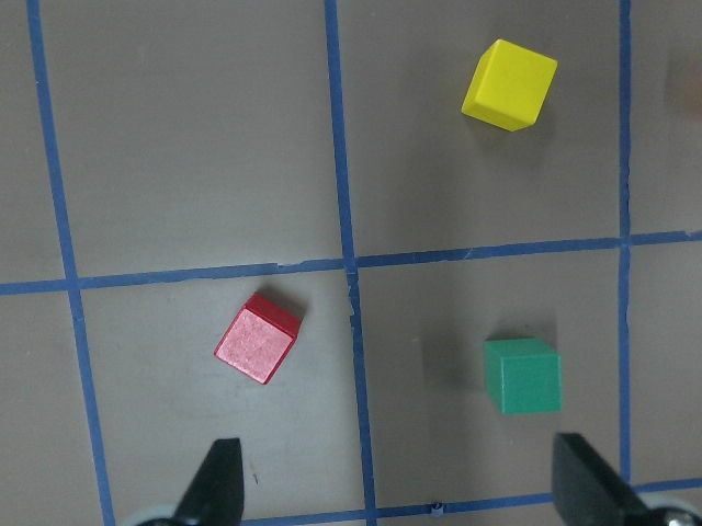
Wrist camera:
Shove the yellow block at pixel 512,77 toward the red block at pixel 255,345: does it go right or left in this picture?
left
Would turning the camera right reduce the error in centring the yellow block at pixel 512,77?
yes
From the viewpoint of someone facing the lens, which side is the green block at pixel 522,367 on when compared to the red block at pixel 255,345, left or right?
left
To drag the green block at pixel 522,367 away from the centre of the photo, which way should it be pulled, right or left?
right
